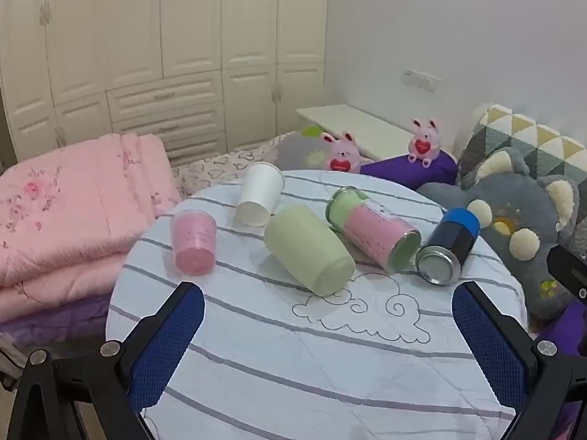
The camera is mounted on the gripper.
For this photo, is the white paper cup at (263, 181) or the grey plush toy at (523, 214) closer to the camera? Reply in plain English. For the white paper cup at (263, 181) versus the grey plush toy at (523, 214), closer to the camera is the white paper cup.
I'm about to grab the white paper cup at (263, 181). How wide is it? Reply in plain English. Edge to edge, the white paper cup at (263, 181) spans 6.1 centimetres.
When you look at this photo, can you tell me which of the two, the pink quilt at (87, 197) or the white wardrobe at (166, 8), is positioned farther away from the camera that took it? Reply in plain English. Out of the pink quilt at (87, 197) and the white wardrobe at (166, 8), the one further from the camera is the white wardrobe.
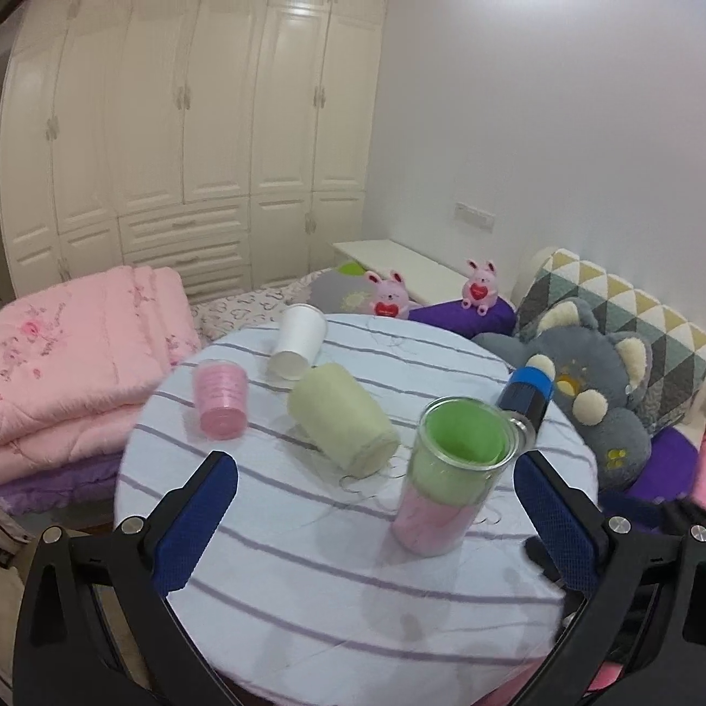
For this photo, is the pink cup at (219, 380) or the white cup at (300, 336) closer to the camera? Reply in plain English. For the pink cup at (219, 380) versus the white cup at (300, 336), closer to the camera is the pink cup.
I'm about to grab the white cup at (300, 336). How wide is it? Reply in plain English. Edge to edge, the white cup at (300, 336) spans 5.5 centimetres.
